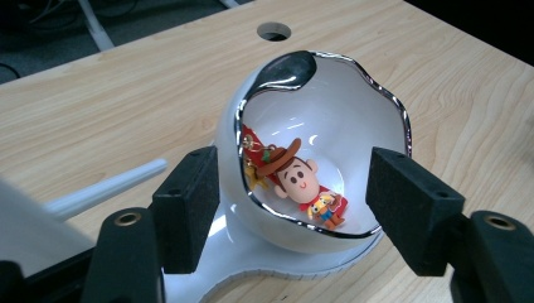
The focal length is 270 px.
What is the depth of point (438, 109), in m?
0.32
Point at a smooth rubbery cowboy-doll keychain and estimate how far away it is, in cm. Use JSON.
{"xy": [273, 160], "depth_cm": 19.6}
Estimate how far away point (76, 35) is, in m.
1.39
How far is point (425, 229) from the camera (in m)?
0.07
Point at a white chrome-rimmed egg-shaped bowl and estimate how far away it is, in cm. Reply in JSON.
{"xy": [340, 111], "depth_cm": 22.0}
